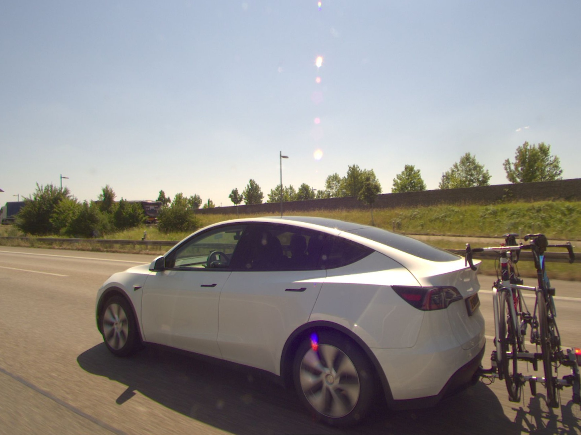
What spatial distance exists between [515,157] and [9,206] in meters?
77.8

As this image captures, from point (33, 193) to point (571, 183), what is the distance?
52.8 m

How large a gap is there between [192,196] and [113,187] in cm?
3897

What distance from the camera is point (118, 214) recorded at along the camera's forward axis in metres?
34.3

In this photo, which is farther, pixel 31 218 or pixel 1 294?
pixel 31 218

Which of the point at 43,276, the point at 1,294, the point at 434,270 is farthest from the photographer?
the point at 43,276

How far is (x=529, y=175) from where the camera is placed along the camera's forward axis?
1301 inches

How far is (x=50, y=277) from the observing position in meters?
11.6

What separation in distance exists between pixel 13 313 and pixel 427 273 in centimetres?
748

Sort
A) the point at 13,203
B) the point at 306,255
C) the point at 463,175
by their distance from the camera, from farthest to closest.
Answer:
the point at 13,203 → the point at 463,175 → the point at 306,255

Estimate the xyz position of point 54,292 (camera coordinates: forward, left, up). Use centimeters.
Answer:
(887, 562, -173)

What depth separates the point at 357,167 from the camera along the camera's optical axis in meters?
47.4

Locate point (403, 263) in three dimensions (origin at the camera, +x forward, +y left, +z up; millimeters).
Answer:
(2582, -842, -330)

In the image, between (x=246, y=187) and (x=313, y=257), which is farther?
(x=246, y=187)

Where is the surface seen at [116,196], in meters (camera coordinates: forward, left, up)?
(39.05, 18.36, 2.11)

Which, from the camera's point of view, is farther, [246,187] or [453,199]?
[246,187]

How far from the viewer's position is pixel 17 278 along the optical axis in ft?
37.6

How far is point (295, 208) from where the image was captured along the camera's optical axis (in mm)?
53069

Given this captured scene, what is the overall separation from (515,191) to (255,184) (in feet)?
139

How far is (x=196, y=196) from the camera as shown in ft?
257

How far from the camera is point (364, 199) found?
36.9 m

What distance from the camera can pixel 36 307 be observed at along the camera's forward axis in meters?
7.16

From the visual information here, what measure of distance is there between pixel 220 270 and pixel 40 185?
152ft
